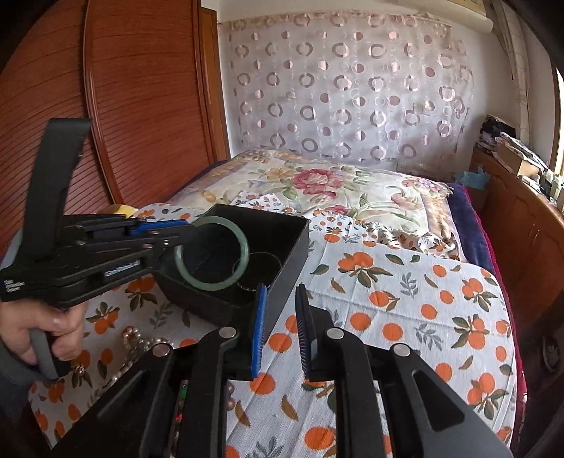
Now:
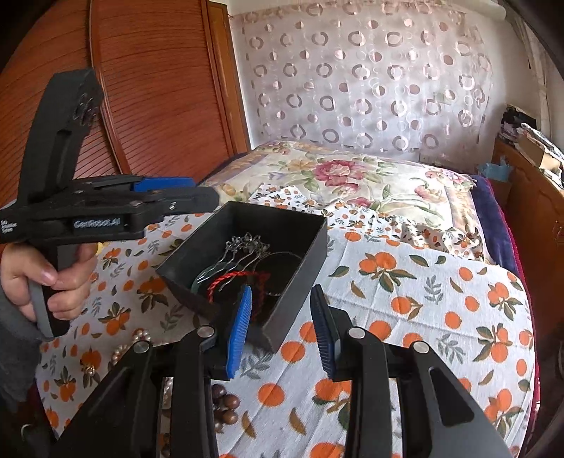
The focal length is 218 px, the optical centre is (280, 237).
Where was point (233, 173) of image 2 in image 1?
[213, 180]
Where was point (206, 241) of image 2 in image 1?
[194, 241]
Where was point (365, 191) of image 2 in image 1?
[342, 199]
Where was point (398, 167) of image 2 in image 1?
[375, 176]
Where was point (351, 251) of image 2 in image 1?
[330, 251]
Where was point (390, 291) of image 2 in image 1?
[368, 286]
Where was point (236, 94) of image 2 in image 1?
[218, 102]
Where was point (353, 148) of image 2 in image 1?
[331, 158]
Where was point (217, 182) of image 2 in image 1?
[198, 189]
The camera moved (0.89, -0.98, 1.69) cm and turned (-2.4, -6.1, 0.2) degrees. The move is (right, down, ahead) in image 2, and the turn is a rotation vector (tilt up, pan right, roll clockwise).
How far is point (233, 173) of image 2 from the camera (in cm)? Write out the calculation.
Match in image 1: (213, 180)
Lens distortion: small
Without the rotation = (213, 180) rotated by (2.4, 6.1, -0.2) degrees = (237, 172)
Disparity in x = 237 - 233 = 4 px, too small to triangulate
Depth by eye ≈ 102.2 cm
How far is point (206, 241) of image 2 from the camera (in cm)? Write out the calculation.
Match in image 1: (194, 241)
Lens distortion: too large to triangulate
Depth by eye ≈ 23.8 cm
